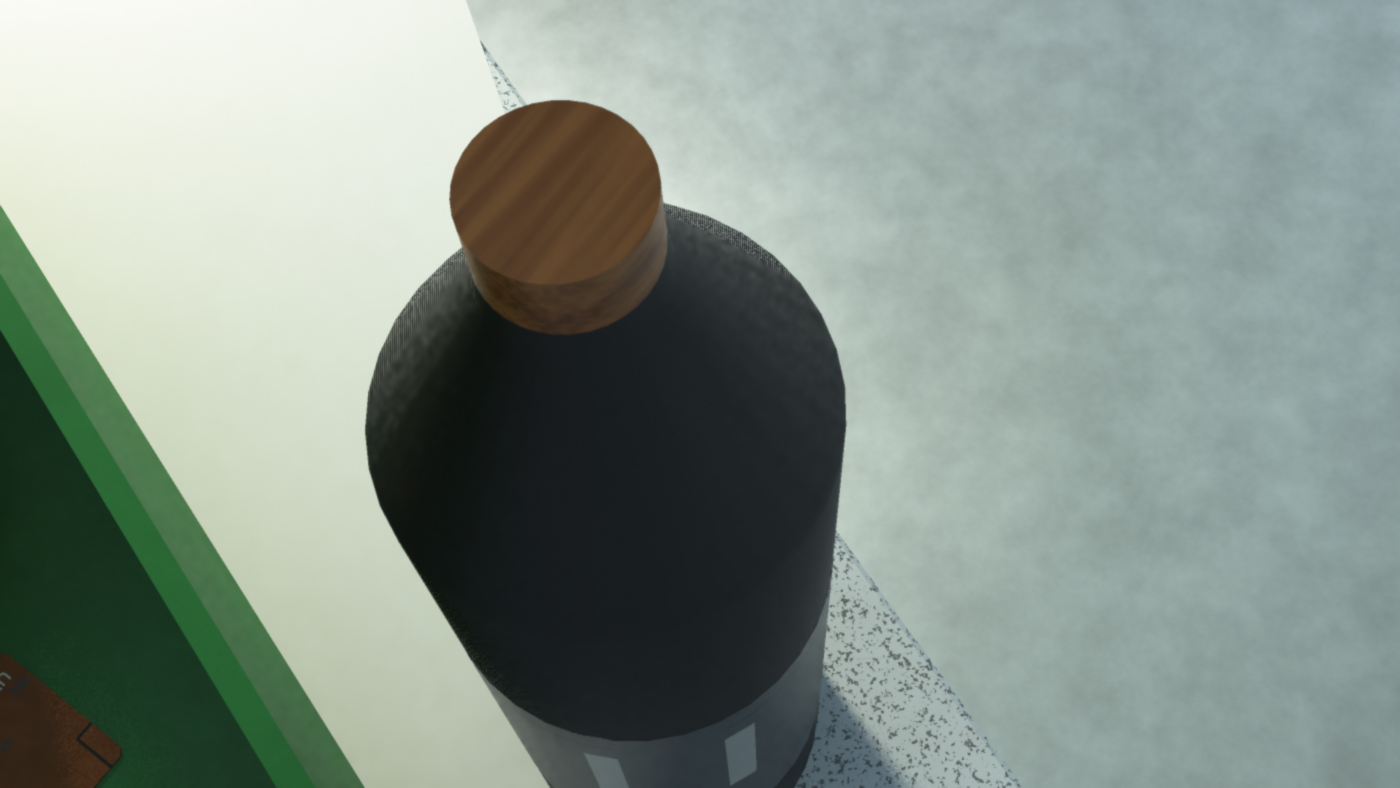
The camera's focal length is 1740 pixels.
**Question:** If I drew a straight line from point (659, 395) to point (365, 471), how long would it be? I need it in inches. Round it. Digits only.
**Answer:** 12

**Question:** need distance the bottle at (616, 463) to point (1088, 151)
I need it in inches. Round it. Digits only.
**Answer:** 55

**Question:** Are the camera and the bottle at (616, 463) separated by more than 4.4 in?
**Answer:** yes

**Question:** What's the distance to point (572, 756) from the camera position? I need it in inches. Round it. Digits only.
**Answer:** 16

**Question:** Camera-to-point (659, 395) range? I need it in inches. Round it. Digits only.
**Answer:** 11

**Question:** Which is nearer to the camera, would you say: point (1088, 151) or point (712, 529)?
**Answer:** point (712, 529)

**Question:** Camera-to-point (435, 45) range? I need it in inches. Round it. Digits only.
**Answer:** 25

